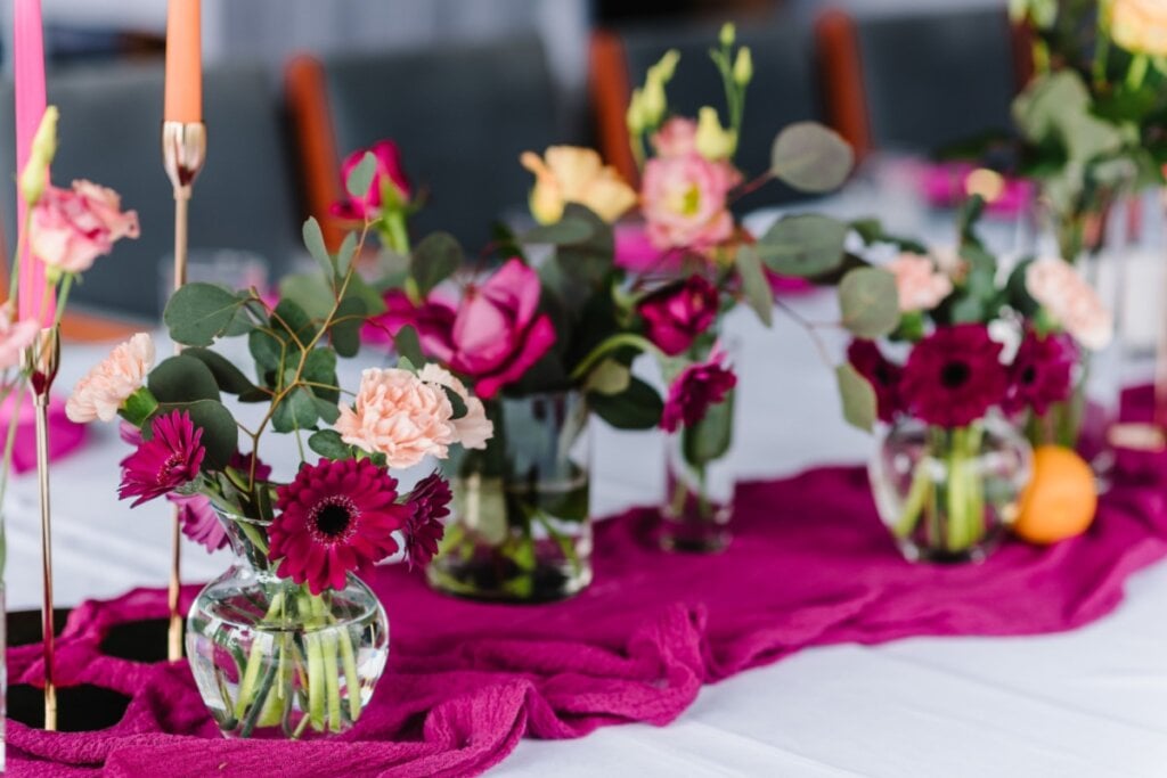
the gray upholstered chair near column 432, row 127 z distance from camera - 314.0 centimetres.
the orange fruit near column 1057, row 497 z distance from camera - 172.1 centimetres.
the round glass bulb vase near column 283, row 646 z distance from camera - 128.7 centimetres.
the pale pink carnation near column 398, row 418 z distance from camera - 124.0 centimetres.
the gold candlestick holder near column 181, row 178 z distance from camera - 137.9 centimetres.
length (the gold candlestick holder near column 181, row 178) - 30.5 centimetres.
